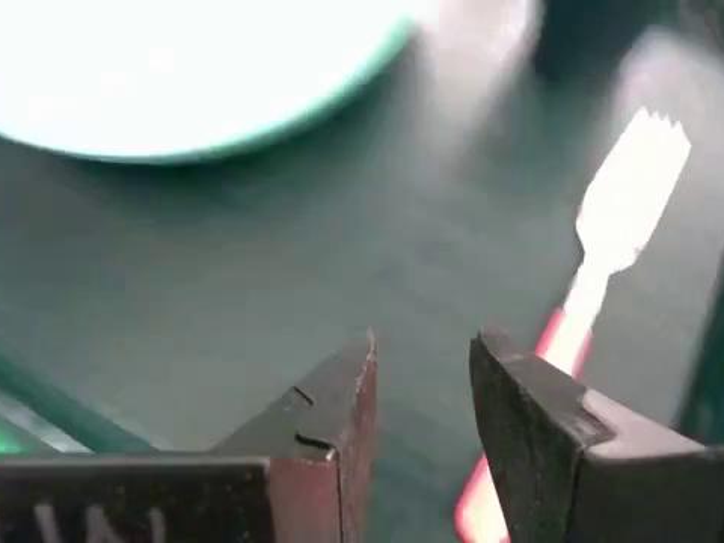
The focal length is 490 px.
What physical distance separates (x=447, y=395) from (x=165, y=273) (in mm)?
141

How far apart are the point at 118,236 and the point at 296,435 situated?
0.214 m

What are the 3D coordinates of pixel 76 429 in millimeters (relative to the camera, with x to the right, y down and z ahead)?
(-117, 65, 207)

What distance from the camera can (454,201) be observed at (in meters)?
0.236

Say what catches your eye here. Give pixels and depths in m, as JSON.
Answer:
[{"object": "plate", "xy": [156, 68], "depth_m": 0.268}]

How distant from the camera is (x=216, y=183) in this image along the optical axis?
247mm

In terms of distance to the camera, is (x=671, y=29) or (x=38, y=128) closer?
(x=38, y=128)

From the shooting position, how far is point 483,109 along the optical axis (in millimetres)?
251

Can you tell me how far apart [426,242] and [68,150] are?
0.528ft

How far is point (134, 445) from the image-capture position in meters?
0.207

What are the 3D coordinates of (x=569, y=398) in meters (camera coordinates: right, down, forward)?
(0.030, 0.018, 0.069)

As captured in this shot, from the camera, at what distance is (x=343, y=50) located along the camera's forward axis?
0.262 meters

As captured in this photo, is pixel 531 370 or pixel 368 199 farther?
pixel 368 199

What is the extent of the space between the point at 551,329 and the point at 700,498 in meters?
0.183

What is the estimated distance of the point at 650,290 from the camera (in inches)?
8.46

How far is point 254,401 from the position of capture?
21.2 centimetres

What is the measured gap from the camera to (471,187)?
23.8cm

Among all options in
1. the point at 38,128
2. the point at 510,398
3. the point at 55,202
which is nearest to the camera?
the point at 510,398
